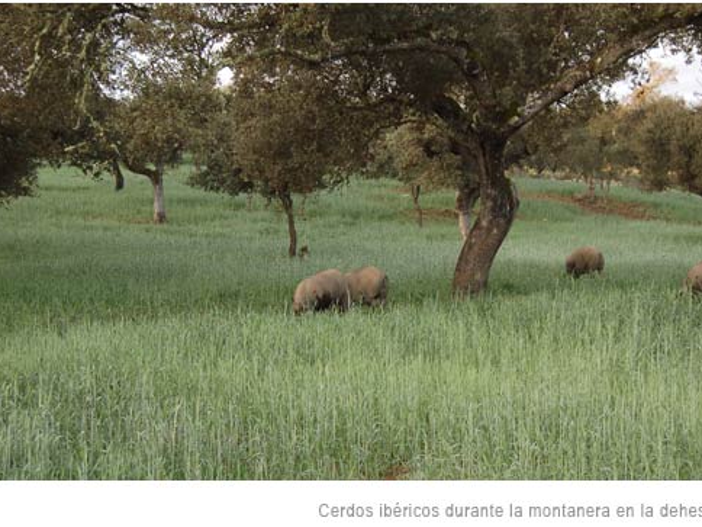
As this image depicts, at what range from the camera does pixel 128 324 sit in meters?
11.7

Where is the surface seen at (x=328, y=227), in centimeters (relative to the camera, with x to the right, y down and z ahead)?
(-135, -219, 4150)

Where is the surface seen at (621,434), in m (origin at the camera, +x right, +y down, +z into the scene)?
(2.28, 1.44, 5.75)

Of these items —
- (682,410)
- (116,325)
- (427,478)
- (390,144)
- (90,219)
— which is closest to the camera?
(427,478)

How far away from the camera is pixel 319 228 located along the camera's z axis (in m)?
40.4

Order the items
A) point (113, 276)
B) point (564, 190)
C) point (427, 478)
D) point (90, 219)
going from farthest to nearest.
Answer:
1. point (564, 190)
2. point (90, 219)
3. point (113, 276)
4. point (427, 478)

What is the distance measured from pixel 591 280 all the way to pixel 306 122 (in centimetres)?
800

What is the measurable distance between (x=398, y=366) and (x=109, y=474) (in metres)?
3.95

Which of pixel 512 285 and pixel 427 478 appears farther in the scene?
pixel 512 285

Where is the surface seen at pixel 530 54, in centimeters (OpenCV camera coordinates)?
(402, -469, 1536)

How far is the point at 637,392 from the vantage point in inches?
279

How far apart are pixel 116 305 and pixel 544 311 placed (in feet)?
28.8

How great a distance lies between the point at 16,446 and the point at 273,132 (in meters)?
11.3

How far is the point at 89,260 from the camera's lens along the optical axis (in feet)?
73.7

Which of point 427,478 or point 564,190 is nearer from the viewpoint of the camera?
point 427,478

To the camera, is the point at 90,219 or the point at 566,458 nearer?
the point at 566,458

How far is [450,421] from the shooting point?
6.36 meters

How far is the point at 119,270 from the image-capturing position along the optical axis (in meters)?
19.9

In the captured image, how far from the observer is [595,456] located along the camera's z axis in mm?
5541

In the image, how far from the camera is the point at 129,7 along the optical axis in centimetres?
1296

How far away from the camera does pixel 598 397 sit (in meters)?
6.95

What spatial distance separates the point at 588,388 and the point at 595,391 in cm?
12

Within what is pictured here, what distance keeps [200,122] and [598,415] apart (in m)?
9.49
